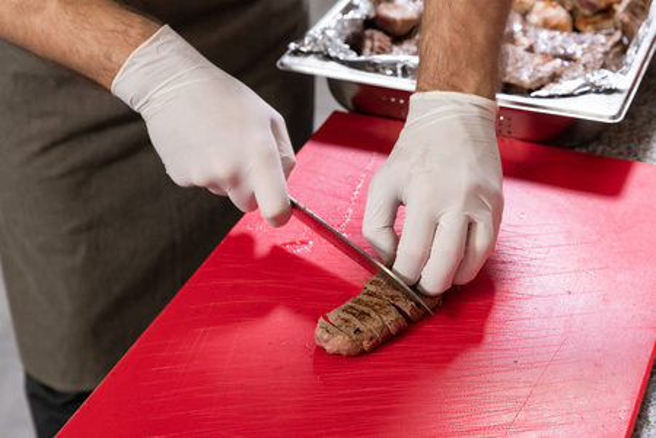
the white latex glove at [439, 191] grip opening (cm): 10.8
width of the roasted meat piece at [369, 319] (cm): 4.2
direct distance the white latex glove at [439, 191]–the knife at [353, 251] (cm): 8.8
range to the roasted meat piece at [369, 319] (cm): 82.5
